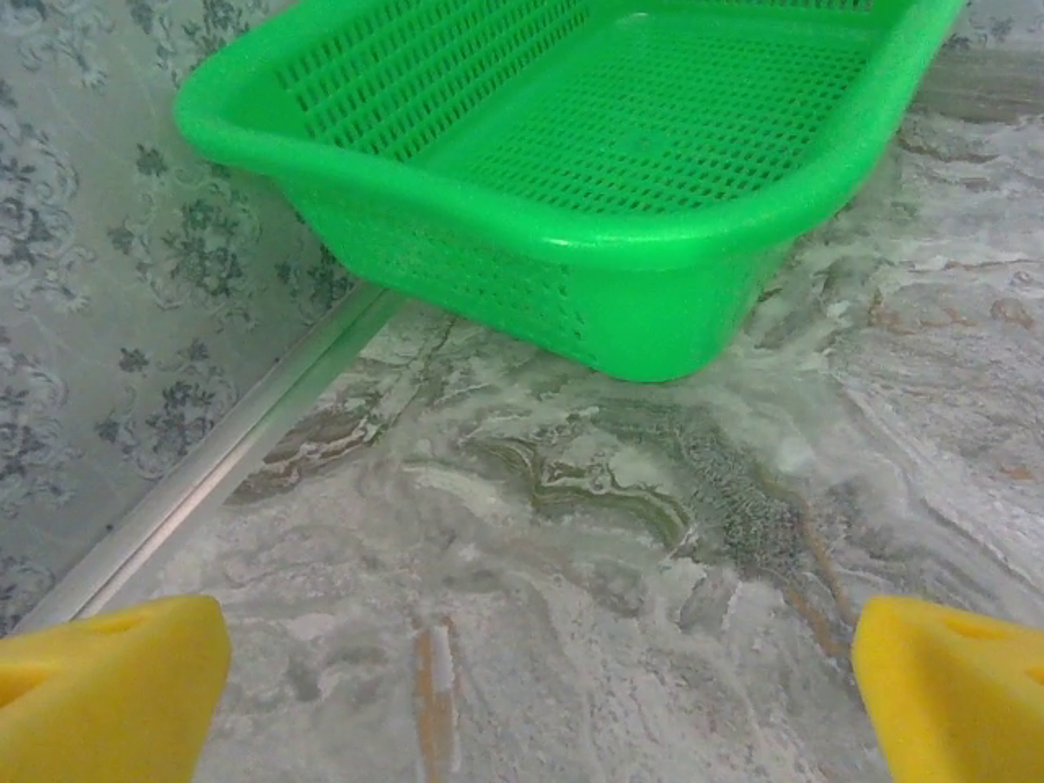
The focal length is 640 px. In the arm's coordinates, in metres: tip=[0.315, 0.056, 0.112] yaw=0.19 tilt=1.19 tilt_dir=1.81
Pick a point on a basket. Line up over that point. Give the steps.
Basket: at (584, 175)
Where the gripper would land: (585, 778)
Offset right in the image: about 0.015 m
Offset up in the image: about 0.273 m
Image right, in the arm's axes = (cos(yaw), sin(yaw)) = (cos(0.19), sin(0.19)) = (0.982, 0.189)
Image up, in the arm's axes = (-sin(yaw), cos(yaw)) = (-0.189, 0.982)
Move = offset right * image right + offset up * image up = 0.015 * (0.982, 0.189) + 0.273 * (-0.189, 0.982) = (-0.037, 0.271) m
Goal = tip + move = (0.315, 0.056) + (-0.037, 0.271) = (0.278, 0.327) m
Distance to move = sqrt((-0.037)^2 + 0.271^2) = 0.274 m
Already lined up (within 0.02 m)? 0.274 >= 0.02, so no
